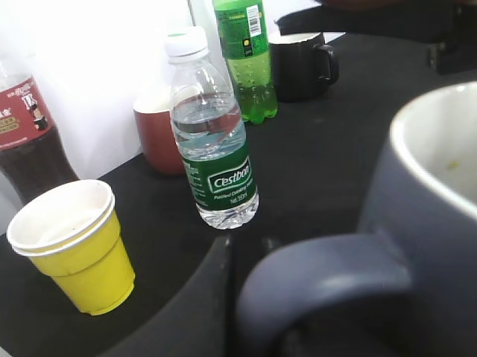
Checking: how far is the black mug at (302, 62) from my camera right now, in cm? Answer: 47.2 cm
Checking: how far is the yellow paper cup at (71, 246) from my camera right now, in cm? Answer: 22.6 cm
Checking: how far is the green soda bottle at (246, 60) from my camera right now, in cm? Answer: 43.1 cm
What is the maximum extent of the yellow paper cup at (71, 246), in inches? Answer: 3.7 in
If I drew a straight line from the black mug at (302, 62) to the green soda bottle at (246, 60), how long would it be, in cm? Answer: 8.4 cm
